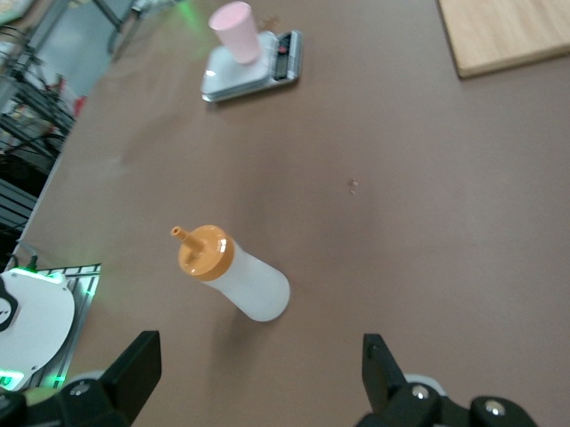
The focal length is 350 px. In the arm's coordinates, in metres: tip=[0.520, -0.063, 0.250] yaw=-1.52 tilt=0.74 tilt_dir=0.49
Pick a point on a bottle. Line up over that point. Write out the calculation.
Bottle: at (210, 255)
Going straight down, the gripper lands at: (363, 383)
Offset right in the image ≈ -0.099 m
Offset up in the image ≈ 0.101 m
Image right, in the arm's axes = (cos(yaw), sin(yaw)) = (cos(-1.52), sin(-1.52)) = (0.051, -0.999)
Image up, in the arm's axes = (-sin(yaw), cos(yaw)) = (0.999, 0.051)
Move = offset right * image right + offset up * image up = -0.099 * (0.051, -0.999) + 0.101 * (0.999, 0.051) = (0.096, 0.104) m
New position = tip + move = (0.520, -0.063) + (0.096, 0.104) = (0.616, 0.041) m
Length of the move = sqrt(0.096^2 + 0.104^2) = 0.142 m
Lined up already (within 0.02 m)? 0.142 >= 0.02, so no
